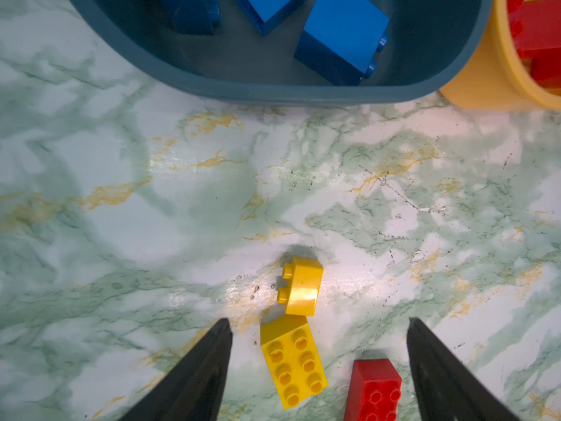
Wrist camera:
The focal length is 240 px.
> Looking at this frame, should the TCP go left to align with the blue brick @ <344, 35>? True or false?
false
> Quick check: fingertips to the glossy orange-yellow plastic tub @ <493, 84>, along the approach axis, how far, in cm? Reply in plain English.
In the gripper's forward direction, the gap from the tips to the glossy orange-yellow plastic tub @ <493, 84> measures 8cm.
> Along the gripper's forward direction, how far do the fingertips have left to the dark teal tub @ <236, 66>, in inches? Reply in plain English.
The gripper's remaining advance to be level with the dark teal tub @ <236, 66> is 4in.
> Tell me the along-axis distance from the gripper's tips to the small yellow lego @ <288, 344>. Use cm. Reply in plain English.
Along the gripper's pointing direction, the small yellow lego @ <288, 344> lies ahead of the fingertips by 3cm.
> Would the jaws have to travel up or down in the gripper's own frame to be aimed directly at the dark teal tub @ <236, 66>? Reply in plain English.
In the tool frame, pointing straight at the dark teal tub @ <236, 66> requires the gripper to move up.
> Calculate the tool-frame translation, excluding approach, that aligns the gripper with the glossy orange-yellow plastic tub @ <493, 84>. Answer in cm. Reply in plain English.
The alignment correction needed for the glossy orange-yellow plastic tub @ <493, 84> in the gripper's own frame is 10cm right and 8cm up.
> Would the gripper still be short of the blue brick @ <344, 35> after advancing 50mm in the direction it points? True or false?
true
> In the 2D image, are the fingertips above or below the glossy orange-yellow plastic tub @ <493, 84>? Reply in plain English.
The fingertips appear below the glossy orange-yellow plastic tub @ <493, 84> in the 2D image.
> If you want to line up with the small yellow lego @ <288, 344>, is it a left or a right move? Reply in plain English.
Measured against the claw, the small yellow lego @ <288, 344> lies left.
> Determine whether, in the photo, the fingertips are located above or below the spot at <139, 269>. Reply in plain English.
In the photo, the fingertips are below the spot at <139, 269>.
